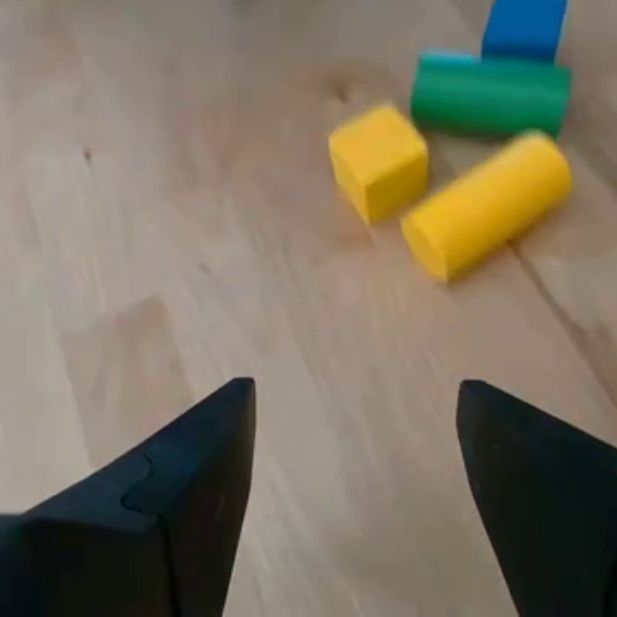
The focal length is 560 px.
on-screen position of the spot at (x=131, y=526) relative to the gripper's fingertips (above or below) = below
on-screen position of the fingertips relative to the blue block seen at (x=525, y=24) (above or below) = below
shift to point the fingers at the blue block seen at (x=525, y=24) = right by 77 millimetres; up by 90 millimetres
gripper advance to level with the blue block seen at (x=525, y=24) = 155 millimetres
